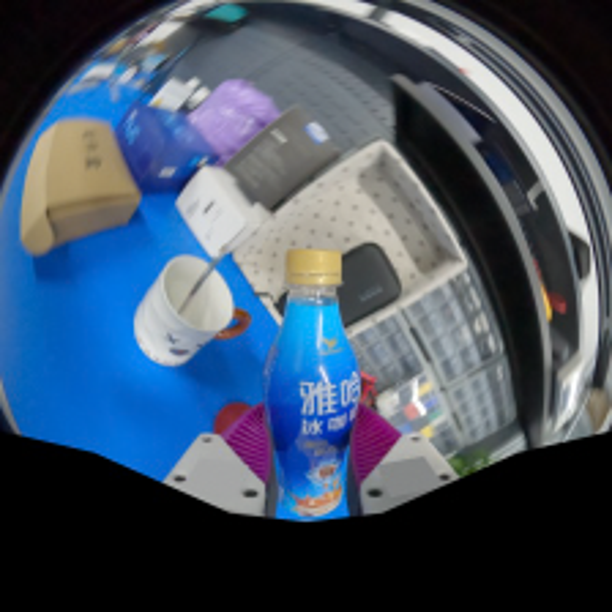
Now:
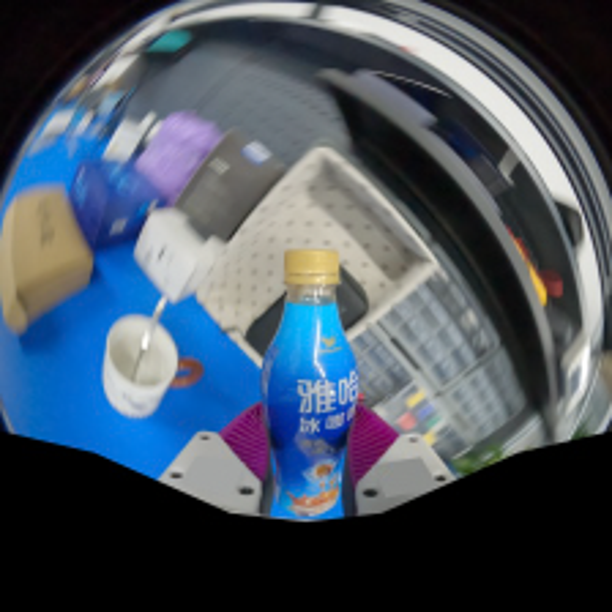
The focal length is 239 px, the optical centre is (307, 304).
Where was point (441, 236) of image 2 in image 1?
[467, 243]
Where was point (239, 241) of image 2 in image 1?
[289, 210]
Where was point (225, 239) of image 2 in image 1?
[270, 207]
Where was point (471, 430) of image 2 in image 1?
[464, 431]
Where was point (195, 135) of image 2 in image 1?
[253, 104]
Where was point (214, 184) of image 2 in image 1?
[269, 153]
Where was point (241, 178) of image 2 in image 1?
[298, 153]
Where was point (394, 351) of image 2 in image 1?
[411, 340]
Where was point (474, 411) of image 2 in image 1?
[470, 412]
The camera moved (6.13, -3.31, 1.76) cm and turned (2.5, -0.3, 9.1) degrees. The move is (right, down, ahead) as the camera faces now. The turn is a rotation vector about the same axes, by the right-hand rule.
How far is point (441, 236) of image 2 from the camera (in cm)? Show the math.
Same point in image 1: (467, 243)
Lens distortion: too large to triangulate
Estimated depth ≈ 51.2 cm
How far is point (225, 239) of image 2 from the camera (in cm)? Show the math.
Same point in image 1: (270, 207)
Lens distortion: too large to triangulate
Estimated depth ≈ 44.3 cm
